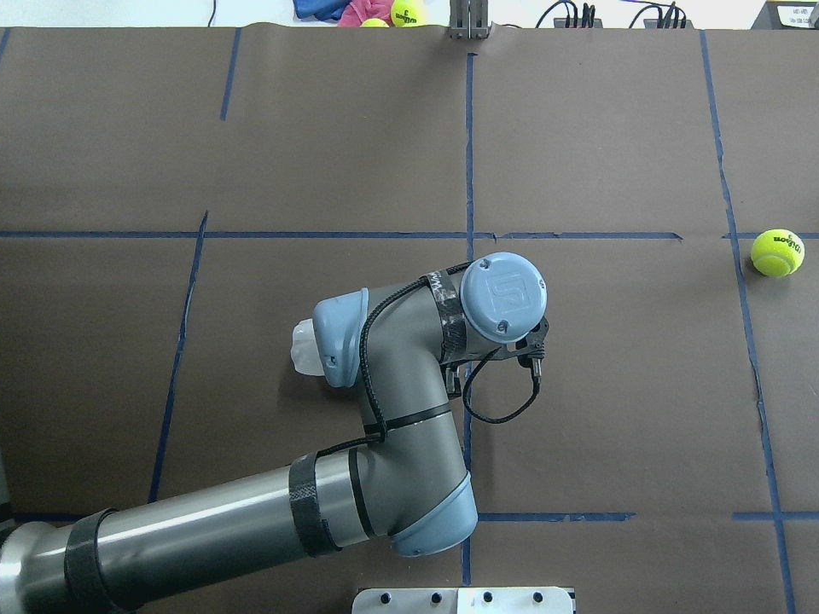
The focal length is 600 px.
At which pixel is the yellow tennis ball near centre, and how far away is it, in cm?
(778, 253), 82.5 cm
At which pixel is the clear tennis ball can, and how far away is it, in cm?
(304, 351), 76.6 cm
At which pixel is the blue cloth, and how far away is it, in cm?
(329, 9), 117.3 cm
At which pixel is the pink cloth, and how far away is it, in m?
(356, 12), 1.159 m
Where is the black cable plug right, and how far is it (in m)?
(674, 18), 1.124 m
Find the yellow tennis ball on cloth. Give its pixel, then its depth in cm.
(403, 13), 111.9 cm
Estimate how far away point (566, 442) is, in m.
0.79
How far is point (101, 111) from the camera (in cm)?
97.4
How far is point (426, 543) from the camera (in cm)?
46.7
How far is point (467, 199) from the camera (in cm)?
92.2
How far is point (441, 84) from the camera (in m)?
0.99
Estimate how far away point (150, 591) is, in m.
0.45
